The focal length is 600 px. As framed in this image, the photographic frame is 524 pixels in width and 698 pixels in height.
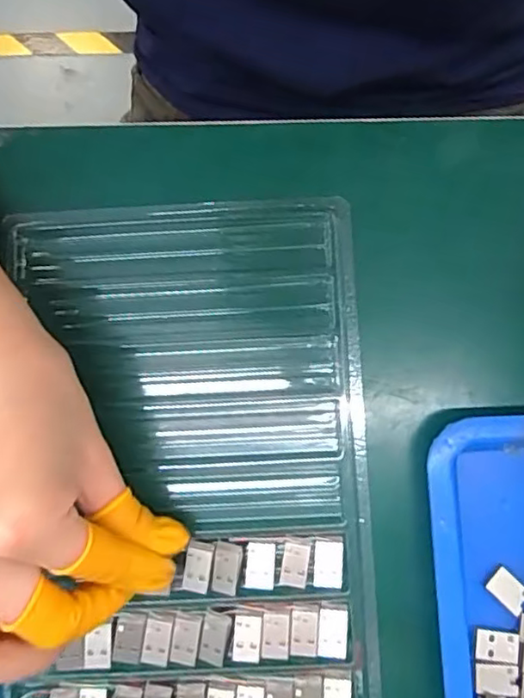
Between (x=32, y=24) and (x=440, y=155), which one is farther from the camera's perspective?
(x=32, y=24)

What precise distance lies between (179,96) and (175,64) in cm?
2.3

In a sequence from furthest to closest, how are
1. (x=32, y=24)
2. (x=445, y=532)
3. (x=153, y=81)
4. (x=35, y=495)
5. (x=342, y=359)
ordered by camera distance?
1. (x=32, y=24)
2. (x=153, y=81)
3. (x=342, y=359)
4. (x=445, y=532)
5. (x=35, y=495)

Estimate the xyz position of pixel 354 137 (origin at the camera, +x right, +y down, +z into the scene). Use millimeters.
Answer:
(45, -103, 278)

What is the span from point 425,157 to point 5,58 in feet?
3.499

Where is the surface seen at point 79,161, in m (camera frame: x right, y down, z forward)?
(-0.091, -0.096, 0.298)

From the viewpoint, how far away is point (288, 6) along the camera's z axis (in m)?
0.314

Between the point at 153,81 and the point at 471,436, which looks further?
the point at 153,81

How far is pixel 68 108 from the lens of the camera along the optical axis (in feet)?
3.461

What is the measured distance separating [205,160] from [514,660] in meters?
0.260

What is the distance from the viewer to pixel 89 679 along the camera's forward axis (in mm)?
280

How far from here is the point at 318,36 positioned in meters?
0.340

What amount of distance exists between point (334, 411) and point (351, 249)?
76 millimetres

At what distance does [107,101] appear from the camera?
1049mm

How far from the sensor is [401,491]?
11.11 inches

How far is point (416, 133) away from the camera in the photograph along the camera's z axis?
27.8cm

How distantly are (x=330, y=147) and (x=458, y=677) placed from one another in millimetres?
232

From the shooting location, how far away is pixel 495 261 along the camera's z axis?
28.4 centimetres

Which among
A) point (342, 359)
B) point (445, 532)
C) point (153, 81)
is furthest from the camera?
point (153, 81)

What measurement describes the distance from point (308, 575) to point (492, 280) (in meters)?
0.159

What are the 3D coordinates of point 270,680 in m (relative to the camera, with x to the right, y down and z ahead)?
(0.005, 0.138, 0.274)

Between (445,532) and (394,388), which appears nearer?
(445,532)

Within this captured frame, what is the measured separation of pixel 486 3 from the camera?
291 mm
